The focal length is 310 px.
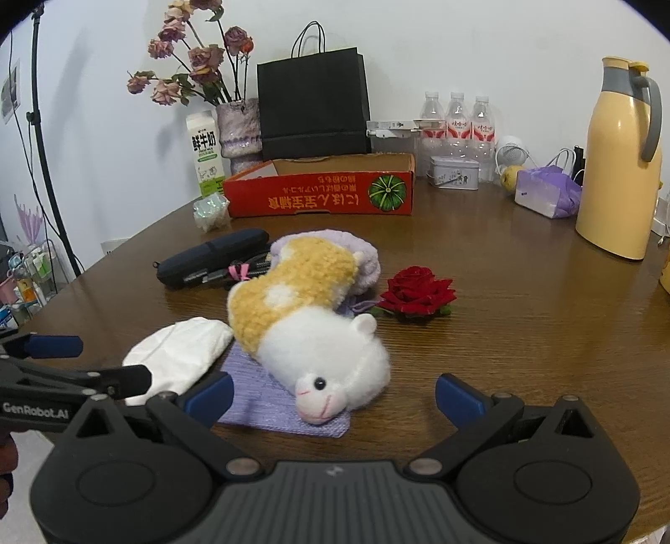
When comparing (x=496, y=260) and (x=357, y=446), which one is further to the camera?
(x=496, y=260)

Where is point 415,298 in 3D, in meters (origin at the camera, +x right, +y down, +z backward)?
(0.060, -0.003, -0.231)

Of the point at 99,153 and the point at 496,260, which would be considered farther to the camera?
the point at 99,153

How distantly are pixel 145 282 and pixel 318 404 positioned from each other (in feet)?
1.077

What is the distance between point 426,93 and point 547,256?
1.654ft

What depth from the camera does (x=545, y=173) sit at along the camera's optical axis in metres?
0.440

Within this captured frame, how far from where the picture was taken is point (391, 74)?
1.967 ft

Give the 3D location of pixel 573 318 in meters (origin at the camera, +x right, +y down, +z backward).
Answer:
(0.220, 0.015, -0.228)

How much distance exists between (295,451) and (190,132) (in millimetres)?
754

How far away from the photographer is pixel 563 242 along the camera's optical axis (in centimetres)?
36.0

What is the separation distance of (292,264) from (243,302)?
41 mm

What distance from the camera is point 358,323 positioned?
171 mm

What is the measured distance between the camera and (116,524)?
32mm

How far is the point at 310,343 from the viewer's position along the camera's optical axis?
6.61 inches

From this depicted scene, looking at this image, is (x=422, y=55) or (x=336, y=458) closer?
(x=336, y=458)

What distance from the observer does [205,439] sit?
6.4 centimetres

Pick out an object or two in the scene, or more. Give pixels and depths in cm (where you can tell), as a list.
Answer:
- folded white cloth (176,356): 21.7 cm
- yellow thermos jug (619,168)
- brown table (502,293): 27.2 cm
- tin (454,172): 58.4 cm
- dark zip case (213,261): 33.1 cm
- lilac woven pouch (260,397): 19.0 cm

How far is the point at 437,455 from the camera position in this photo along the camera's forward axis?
0.060m
